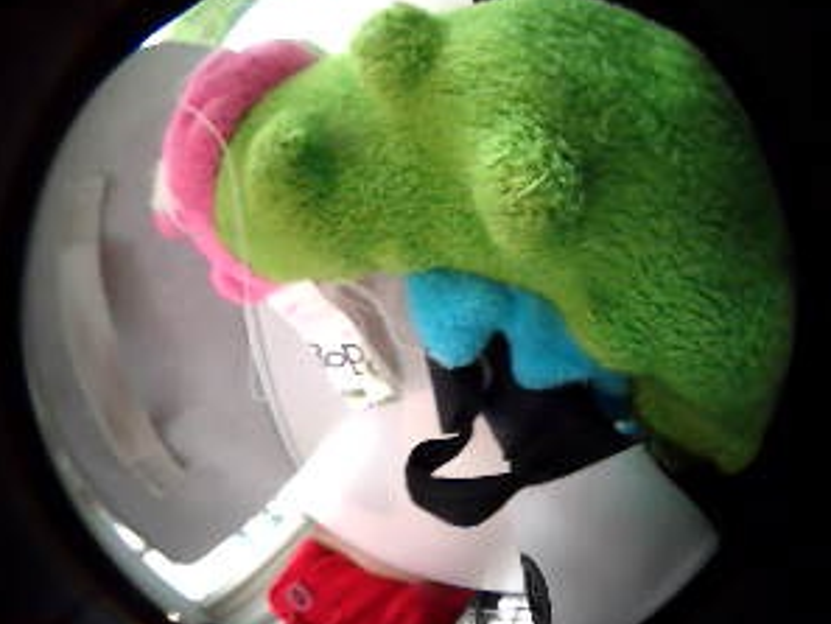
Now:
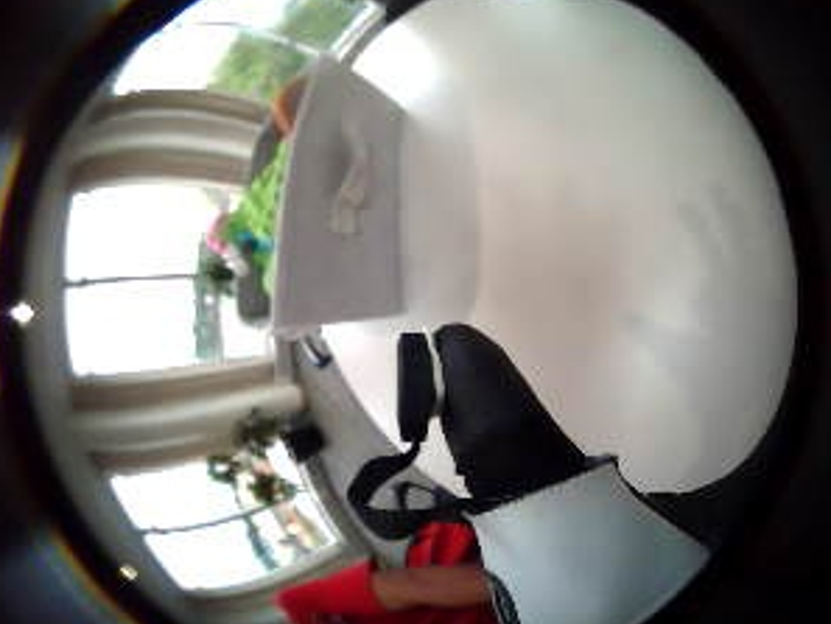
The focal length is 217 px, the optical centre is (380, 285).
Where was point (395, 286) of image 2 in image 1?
[294, 455]
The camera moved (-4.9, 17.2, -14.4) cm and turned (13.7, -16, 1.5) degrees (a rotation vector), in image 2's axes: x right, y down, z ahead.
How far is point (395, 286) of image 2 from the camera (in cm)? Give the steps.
Match in image 1: (294, 455)
Lens distortion: too large to triangulate
Estimated depth: about 26.2 cm
